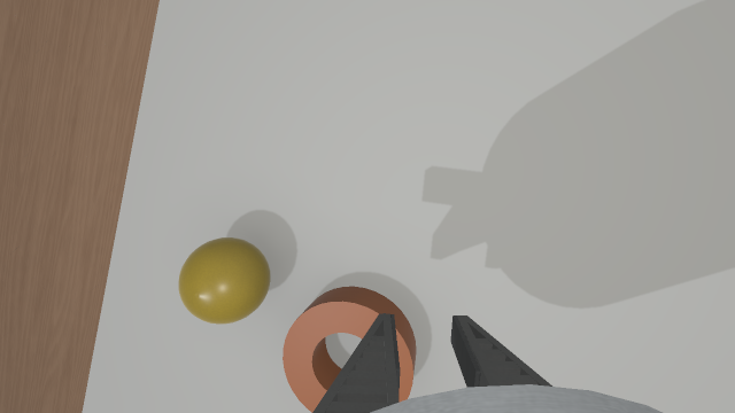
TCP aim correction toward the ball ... Left: 8.0cm / up: 0.7cm.
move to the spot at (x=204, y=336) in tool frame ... Left: 11.2cm / down: 4.6cm / forward: 5.9cm.
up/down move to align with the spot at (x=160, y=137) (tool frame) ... Up: 6.3cm.
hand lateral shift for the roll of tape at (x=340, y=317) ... Left: 3.2cm.
